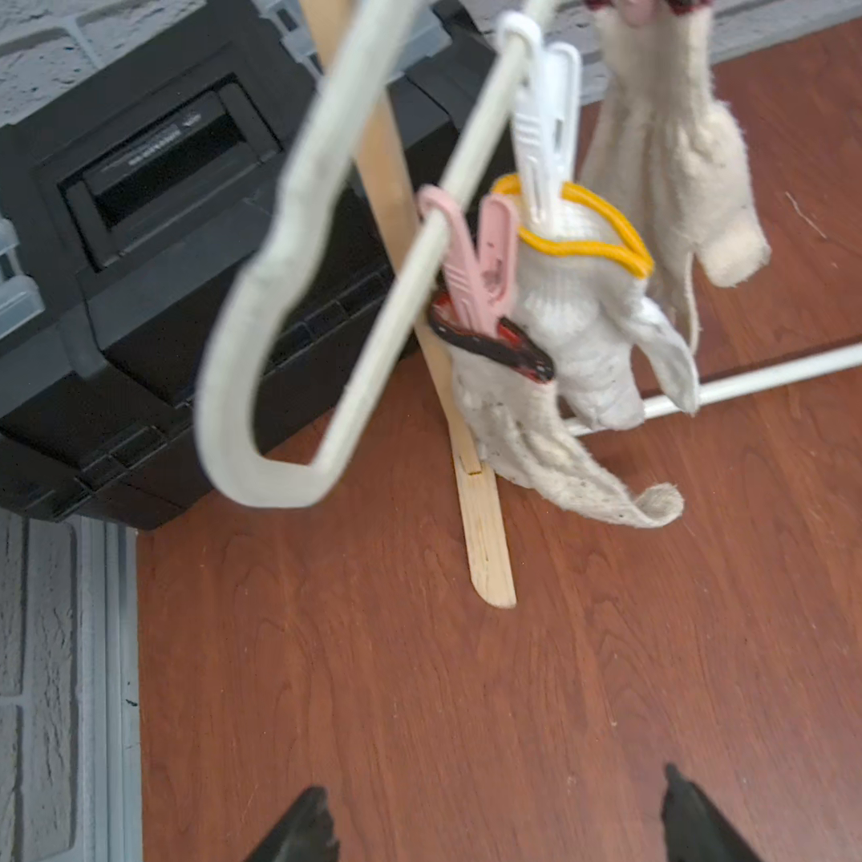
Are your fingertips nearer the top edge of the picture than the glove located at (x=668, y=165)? no
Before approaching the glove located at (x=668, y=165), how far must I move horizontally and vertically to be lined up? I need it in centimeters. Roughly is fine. 7 centimetres to the right; 10 centimetres up
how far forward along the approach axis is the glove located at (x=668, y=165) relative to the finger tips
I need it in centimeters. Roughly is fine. about 19 centimetres
